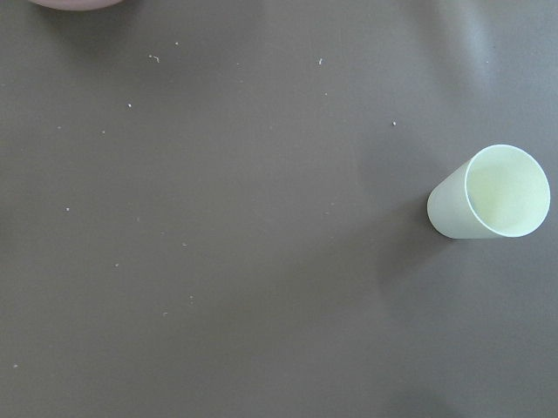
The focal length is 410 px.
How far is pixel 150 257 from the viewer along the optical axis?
0.356 metres

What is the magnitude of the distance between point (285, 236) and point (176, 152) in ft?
0.420

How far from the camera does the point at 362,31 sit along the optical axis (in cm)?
43.4

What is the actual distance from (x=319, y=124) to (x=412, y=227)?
0.137m

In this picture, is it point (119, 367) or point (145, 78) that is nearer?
point (119, 367)

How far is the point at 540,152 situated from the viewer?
0.435m

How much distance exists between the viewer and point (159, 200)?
1.203ft

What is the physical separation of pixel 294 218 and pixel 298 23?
0.208 metres

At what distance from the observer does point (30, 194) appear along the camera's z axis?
0.352m

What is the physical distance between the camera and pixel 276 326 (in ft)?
1.178

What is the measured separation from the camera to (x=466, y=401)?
1.210ft

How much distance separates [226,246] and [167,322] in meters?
0.082

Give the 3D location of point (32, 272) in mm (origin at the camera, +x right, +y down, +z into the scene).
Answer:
(-207, 51, 339)

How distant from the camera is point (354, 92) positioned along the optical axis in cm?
41.8

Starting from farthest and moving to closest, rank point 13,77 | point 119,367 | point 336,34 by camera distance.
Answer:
point 336,34 → point 13,77 → point 119,367

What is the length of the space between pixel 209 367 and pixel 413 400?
0.603ft

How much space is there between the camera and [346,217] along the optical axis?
389 mm

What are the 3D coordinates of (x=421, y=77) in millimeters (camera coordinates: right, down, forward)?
(152, -143, 433)

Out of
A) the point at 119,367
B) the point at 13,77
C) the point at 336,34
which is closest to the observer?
the point at 119,367

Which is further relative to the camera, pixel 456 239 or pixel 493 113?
pixel 493 113

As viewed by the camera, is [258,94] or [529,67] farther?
[529,67]

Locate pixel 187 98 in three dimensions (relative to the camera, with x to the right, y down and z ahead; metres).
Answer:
(-0.089, -0.108, 0.390)

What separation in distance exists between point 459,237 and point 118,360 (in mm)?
321
